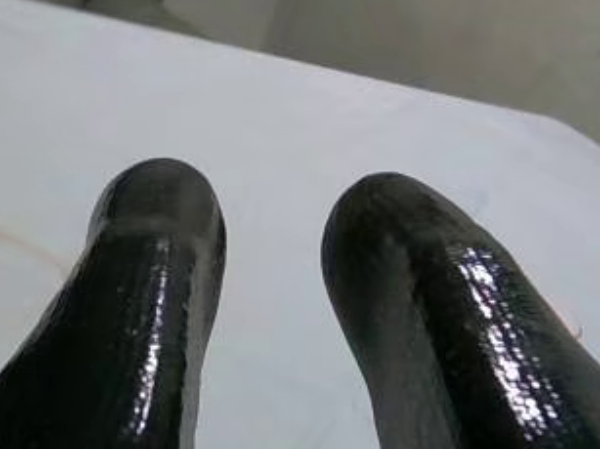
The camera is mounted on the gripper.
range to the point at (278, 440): 0.298 meters
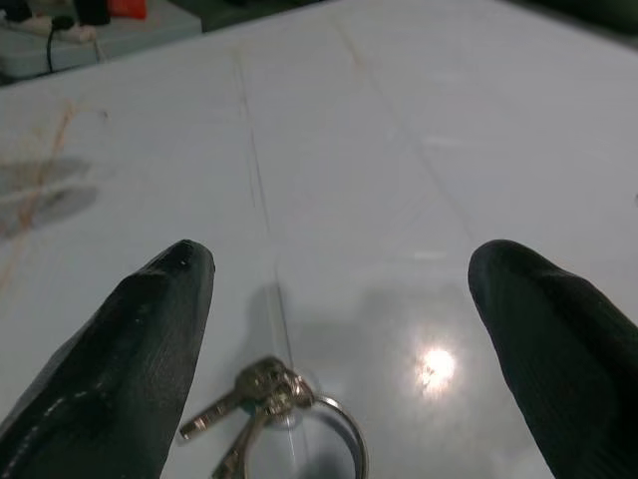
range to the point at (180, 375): 0.079 meters
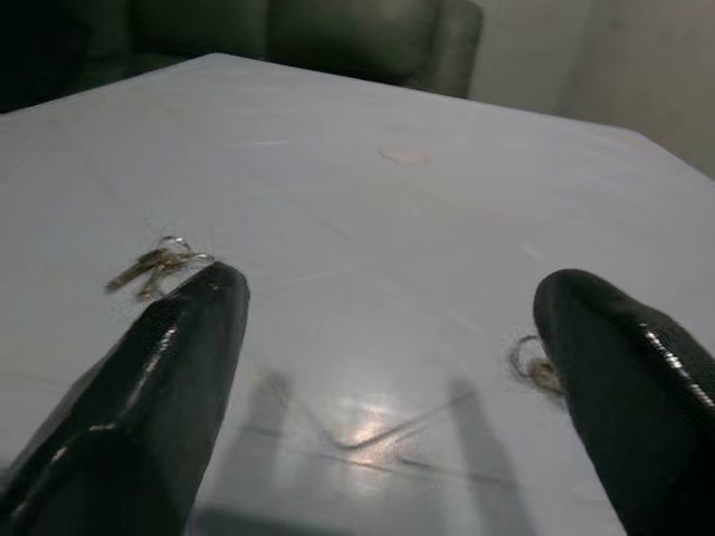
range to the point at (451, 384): 0.200 meters
